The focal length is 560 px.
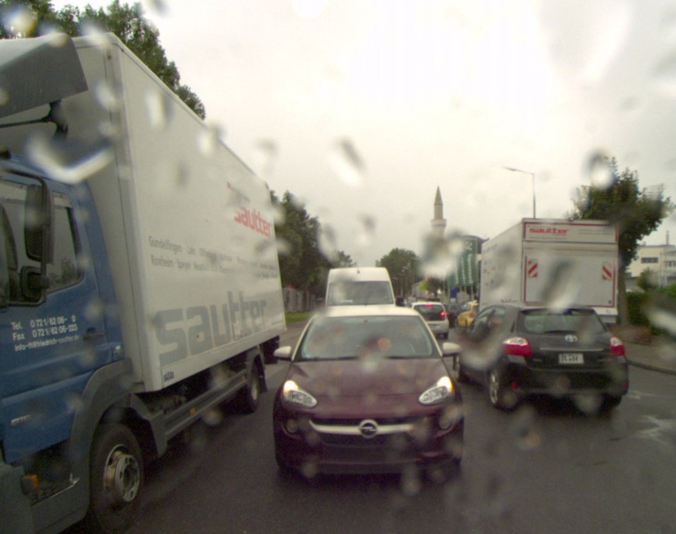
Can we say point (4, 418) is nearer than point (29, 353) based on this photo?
Yes

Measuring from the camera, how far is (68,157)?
4.33 metres

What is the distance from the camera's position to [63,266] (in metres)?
3.85

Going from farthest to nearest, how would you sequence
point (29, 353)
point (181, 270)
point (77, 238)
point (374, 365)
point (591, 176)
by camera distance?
1. point (591, 176)
2. point (374, 365)
3. point (181, 270)
4. point (77, 238)
5. point (29, 353)

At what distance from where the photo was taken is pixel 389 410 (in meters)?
4.45

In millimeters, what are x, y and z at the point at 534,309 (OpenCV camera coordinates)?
(5266, 1142, 14541)

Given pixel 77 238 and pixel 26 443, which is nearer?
pixel 26 443

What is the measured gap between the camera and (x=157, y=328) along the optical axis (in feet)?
15.0

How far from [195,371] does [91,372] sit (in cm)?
153

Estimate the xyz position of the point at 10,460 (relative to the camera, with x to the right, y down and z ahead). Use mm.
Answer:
(-1644, 984, 2886)

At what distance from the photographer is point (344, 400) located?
478 cm

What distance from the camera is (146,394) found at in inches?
167

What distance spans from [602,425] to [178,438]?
5267mm

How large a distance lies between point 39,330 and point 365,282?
1263cm

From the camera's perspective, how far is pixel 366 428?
4.48 m

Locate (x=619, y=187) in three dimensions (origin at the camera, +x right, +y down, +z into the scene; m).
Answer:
(12.00, -3.34, 23.37)

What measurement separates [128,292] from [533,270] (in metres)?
12.4

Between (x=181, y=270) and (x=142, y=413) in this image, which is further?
(x=181, y=270)

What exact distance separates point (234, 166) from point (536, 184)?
25.8 m

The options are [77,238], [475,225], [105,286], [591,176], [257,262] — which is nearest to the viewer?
[77,238]

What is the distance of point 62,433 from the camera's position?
335 centimetres

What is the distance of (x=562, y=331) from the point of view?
8.03 m

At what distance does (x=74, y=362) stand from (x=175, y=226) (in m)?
1.83
